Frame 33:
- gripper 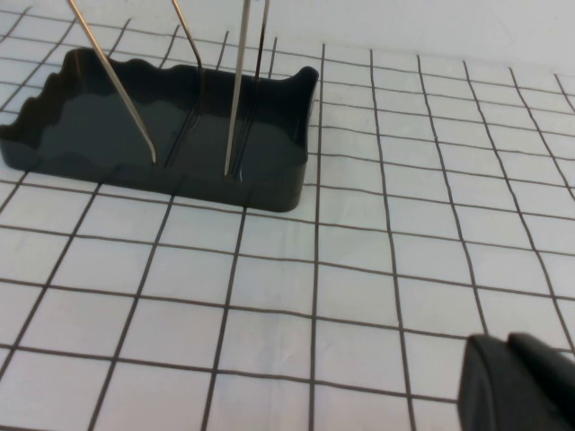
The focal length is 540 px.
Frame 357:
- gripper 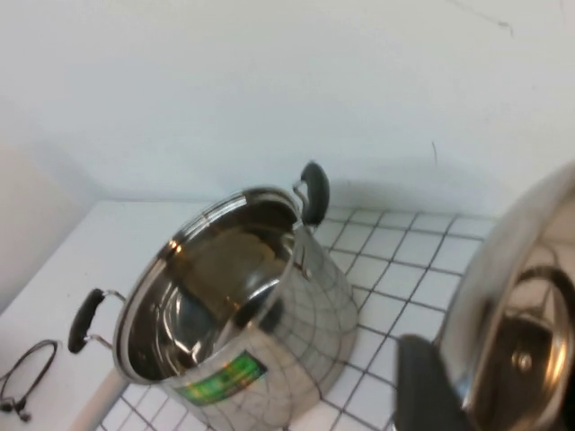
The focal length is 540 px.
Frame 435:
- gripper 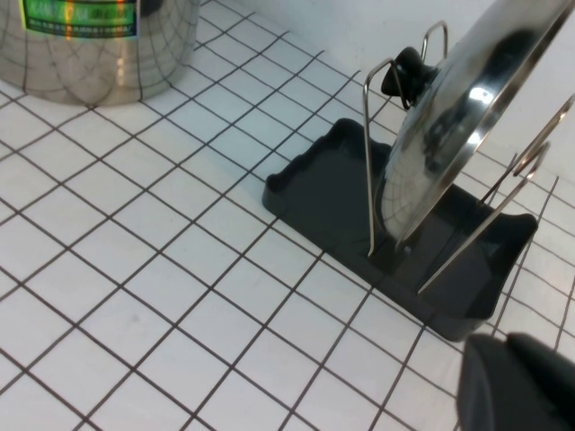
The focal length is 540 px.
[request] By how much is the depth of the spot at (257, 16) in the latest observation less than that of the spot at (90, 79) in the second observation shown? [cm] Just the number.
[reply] 13.1
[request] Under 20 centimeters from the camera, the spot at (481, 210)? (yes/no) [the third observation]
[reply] no
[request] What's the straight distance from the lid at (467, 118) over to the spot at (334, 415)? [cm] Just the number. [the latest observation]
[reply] 20.8
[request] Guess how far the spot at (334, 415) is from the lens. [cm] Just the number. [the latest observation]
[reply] 36.4
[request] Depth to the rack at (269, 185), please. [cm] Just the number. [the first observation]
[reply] 35.2
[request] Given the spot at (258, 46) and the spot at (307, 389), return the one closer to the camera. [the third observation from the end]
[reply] spot at (307, 389)
